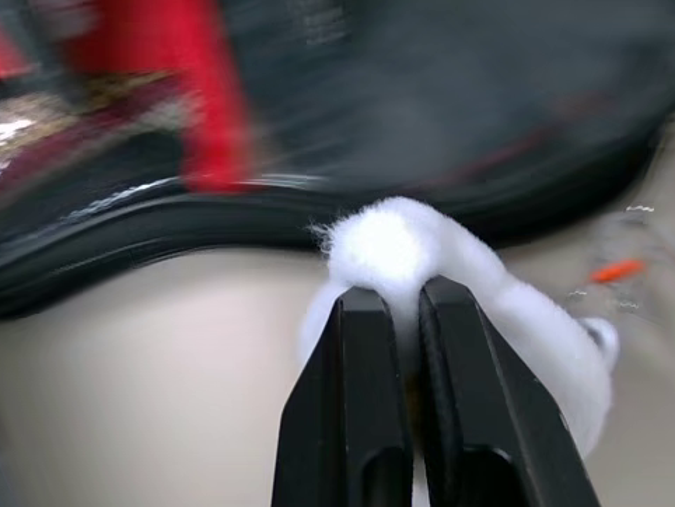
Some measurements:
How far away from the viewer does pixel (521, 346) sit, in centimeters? about 9.7cm
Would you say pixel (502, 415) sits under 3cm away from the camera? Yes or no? no
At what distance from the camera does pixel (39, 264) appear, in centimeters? about 15.3cm
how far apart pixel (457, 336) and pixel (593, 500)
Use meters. about 0.025m
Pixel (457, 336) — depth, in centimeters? about 7.4cm
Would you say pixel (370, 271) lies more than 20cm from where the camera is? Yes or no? no
